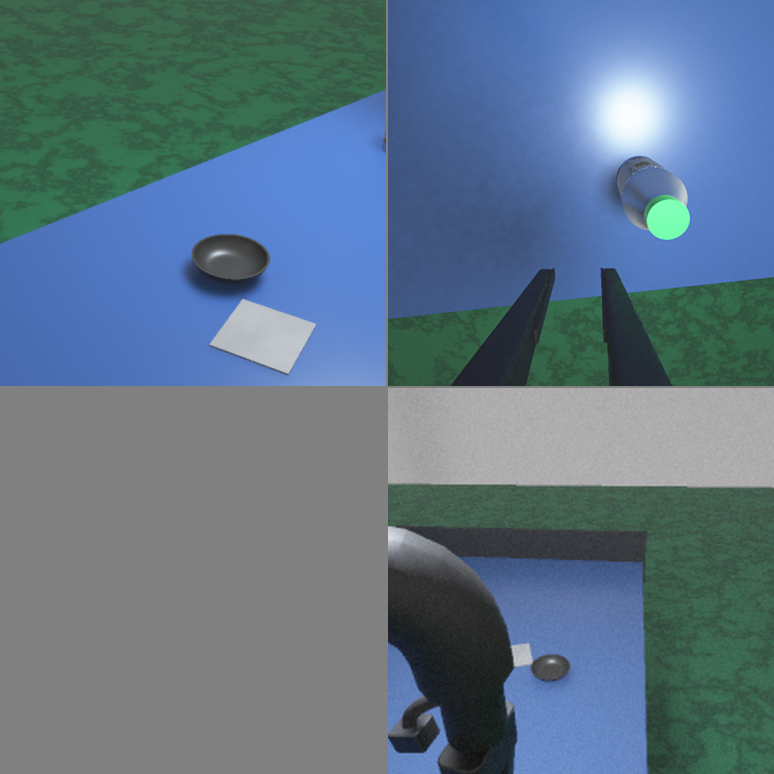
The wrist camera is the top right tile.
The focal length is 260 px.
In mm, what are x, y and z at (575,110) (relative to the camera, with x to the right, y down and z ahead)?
(-6, -100, 310)

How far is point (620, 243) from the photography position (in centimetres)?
35.0

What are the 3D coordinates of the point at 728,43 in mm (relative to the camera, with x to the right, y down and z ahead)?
(166, -168, 278)

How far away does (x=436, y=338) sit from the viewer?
4.115 ft

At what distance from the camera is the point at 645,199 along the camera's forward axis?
0.198m

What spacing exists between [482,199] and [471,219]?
0.115 feet

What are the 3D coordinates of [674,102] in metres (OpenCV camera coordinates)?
(0.112, -0.108, 0.298)

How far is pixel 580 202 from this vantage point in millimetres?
339

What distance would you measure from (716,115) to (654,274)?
0.226 meters

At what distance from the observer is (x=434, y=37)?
0.303 meters

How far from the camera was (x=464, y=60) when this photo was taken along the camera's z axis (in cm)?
30.6

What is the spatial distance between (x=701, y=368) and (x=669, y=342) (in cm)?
22.4

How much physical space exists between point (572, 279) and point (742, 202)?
0.833ft

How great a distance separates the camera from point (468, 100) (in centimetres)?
31.7

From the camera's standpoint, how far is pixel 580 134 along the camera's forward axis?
0.317m

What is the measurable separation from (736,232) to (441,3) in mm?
450

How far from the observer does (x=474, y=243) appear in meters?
0.367
